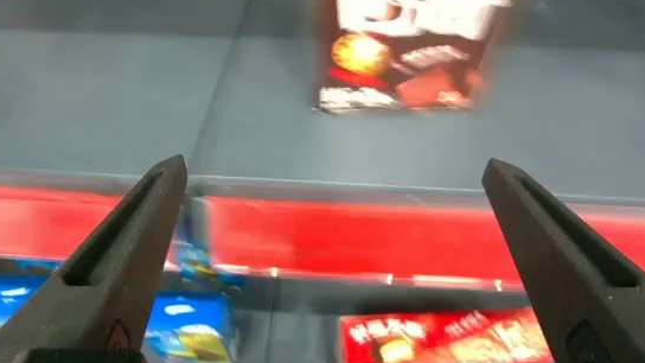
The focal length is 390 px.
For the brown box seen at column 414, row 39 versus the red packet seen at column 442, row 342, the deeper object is the red packet.
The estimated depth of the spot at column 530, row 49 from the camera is 11.1 in.
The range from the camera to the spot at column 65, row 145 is 8.3 in.
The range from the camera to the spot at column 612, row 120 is 9.4 in.
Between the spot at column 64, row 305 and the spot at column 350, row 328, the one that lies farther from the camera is the spot at column 350, row 328.
